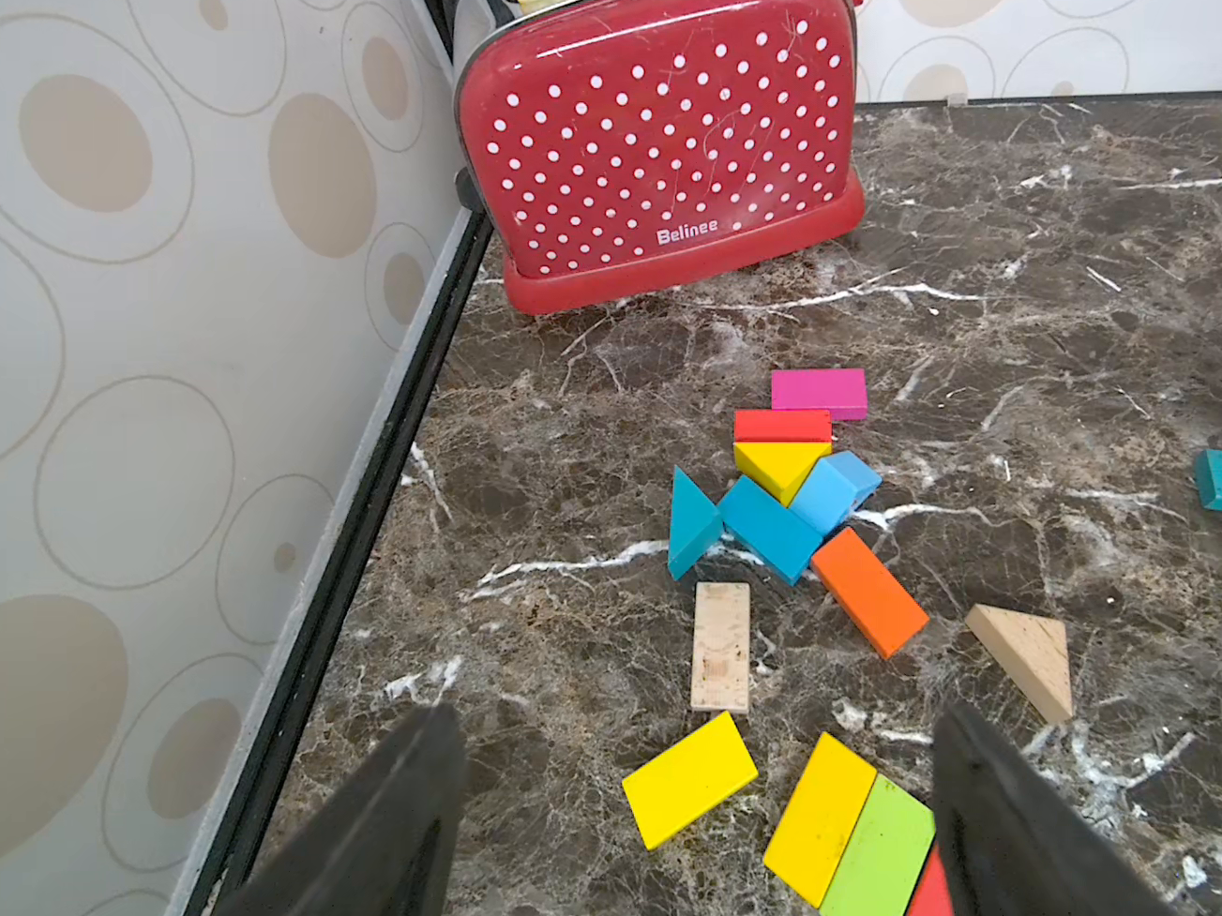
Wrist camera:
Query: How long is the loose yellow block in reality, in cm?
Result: 6.0 cm
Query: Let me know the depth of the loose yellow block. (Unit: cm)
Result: 30.0 cm
